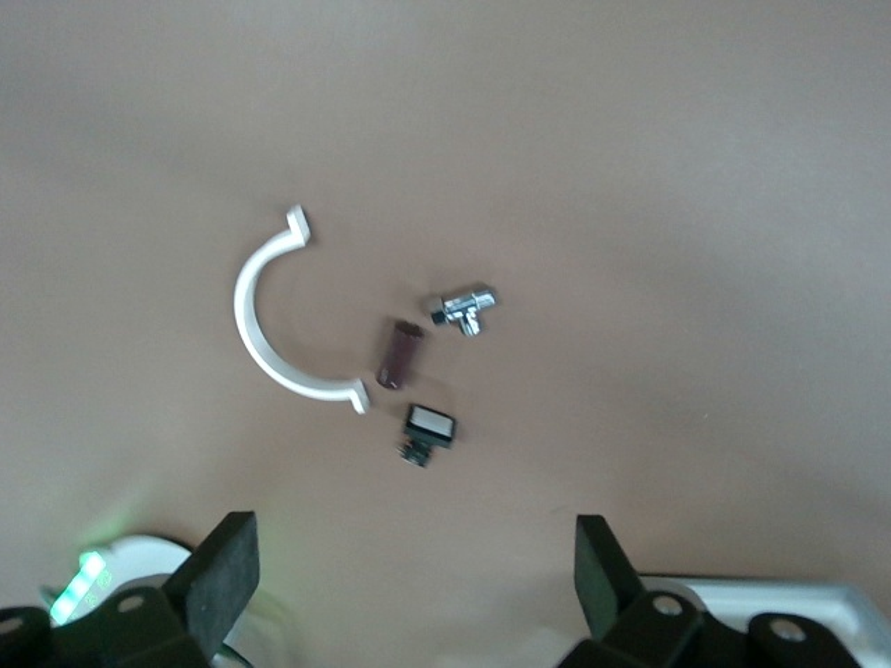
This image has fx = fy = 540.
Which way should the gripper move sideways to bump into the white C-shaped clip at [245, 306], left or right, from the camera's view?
left

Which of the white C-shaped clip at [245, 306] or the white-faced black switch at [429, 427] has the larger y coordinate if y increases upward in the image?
the white C-shaped clip

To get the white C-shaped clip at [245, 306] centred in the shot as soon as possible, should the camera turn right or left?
left

